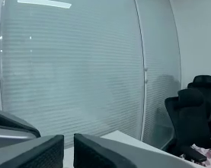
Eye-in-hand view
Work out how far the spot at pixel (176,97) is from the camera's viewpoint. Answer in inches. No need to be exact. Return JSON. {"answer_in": 48}
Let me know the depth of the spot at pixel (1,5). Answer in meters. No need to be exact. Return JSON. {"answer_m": 0.35}
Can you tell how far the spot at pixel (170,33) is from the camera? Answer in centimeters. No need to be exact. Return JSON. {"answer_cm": 153}
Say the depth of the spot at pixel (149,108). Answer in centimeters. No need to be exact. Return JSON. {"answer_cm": 117}
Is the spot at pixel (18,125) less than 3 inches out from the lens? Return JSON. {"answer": false}
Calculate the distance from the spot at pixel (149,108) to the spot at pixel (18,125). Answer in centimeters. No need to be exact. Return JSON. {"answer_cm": 120}
